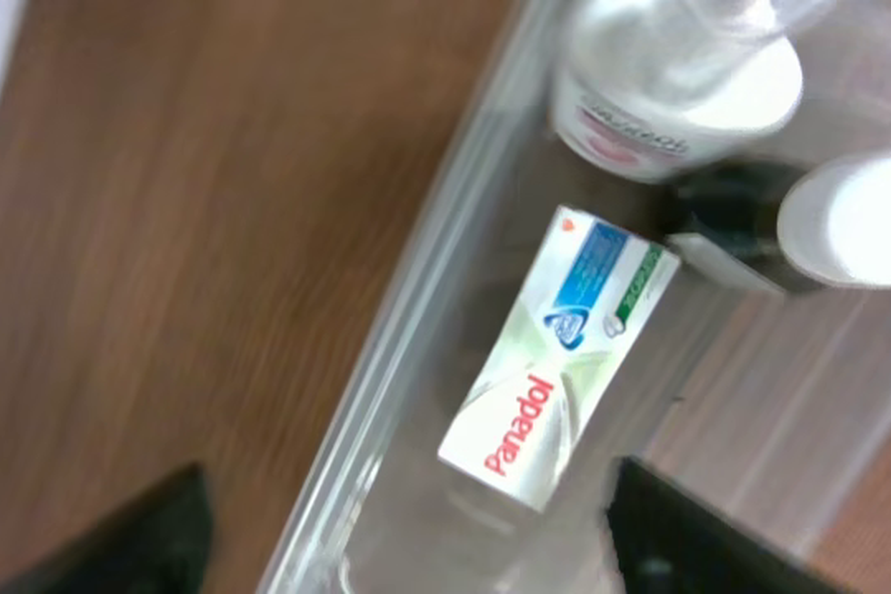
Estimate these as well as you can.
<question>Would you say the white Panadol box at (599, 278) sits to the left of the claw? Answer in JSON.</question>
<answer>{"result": false}</answer>
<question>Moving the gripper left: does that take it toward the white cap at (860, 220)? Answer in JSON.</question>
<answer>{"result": false}</answer>
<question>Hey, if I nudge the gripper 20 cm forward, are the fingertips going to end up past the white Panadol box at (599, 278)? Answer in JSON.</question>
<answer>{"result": true}</answer>
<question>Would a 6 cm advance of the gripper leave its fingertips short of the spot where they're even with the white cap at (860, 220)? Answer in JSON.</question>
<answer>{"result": false}</answer>
